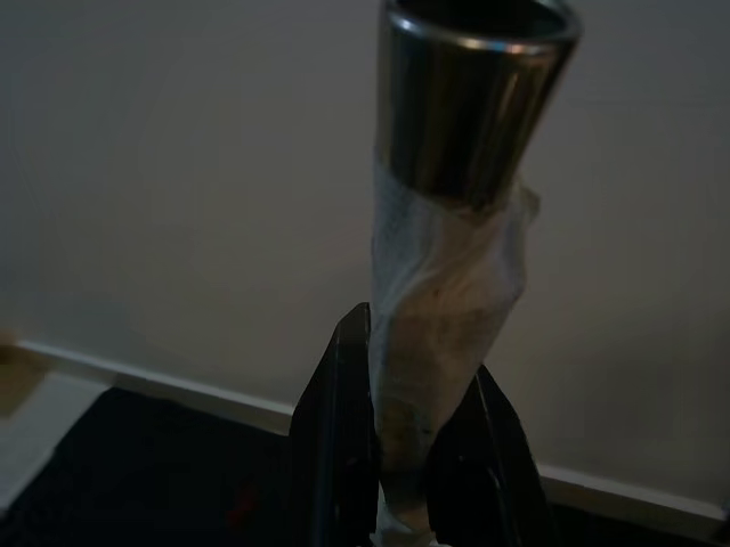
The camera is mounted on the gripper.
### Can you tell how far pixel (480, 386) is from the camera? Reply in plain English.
7.4 centimeters or so.

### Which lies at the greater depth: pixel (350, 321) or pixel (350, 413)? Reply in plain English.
The farther one is pixel (350, 321).

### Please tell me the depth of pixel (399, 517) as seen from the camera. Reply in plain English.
About 7.4 centimeters from the camera.

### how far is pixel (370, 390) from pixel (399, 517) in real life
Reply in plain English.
Straight line: 2.3 centimeters.

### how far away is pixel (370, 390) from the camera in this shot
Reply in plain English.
Close to 7.0 centimeters.

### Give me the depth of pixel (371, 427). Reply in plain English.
6.6 centimeters, roughly.

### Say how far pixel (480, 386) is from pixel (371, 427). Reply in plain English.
I get 1.9 centimeters.

